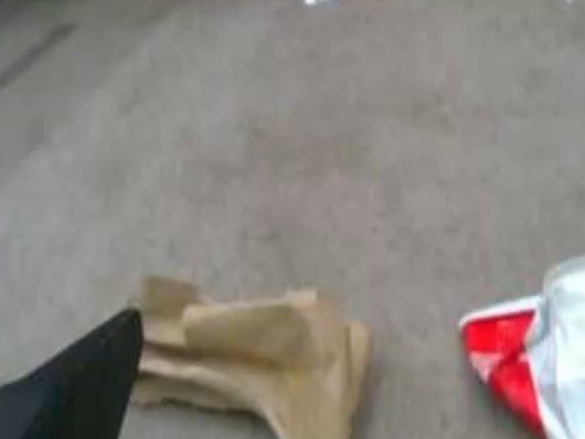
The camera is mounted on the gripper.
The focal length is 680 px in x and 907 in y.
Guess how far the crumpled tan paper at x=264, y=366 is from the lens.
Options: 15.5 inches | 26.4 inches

15.5 inches

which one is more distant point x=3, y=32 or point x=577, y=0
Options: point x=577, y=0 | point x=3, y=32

point x=3, y=32

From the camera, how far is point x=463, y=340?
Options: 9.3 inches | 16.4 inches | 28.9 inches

16.4 inches

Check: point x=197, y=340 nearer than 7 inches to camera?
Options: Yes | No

No

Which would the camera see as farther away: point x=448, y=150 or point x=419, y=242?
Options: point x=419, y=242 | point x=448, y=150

point x=448, y=150

